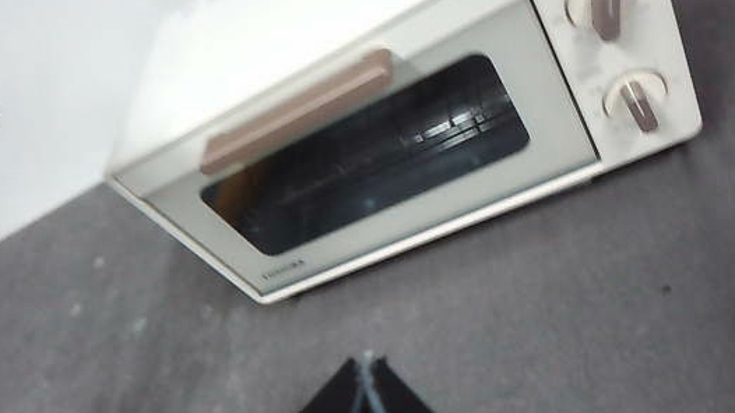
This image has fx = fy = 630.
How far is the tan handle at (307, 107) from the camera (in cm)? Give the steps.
Actual size ≈ 12.8 cm
Endpoints: (201, 164), (391, 64)
Apparent size = √((391 - 201)² + (164 - 64)²) = 215 px
Distance from the camera = focal length × actual size / apparent size = 630 × 12.8 / 215 = 37.5 cm
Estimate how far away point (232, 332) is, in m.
0.575
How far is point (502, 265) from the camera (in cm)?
46.2
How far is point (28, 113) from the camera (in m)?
0.839
